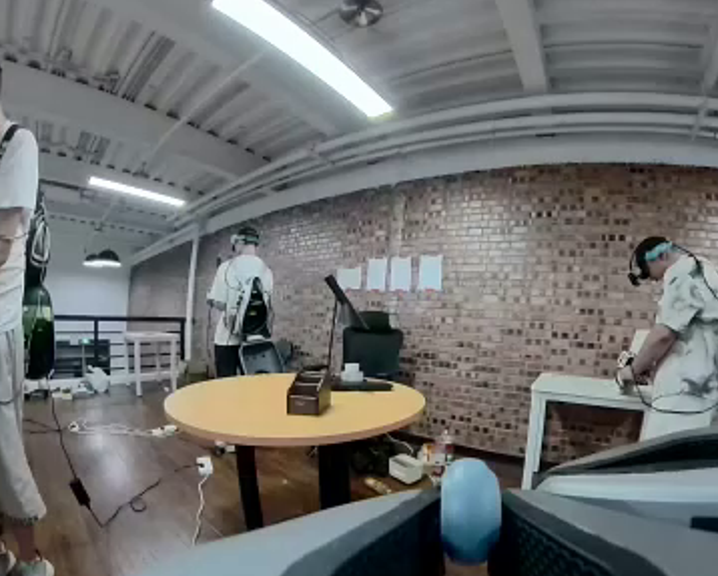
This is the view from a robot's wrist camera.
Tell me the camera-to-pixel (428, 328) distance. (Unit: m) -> 2.47 metres
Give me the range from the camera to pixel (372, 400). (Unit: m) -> 1.13 metres
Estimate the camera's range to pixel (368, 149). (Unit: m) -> 2.74 metres
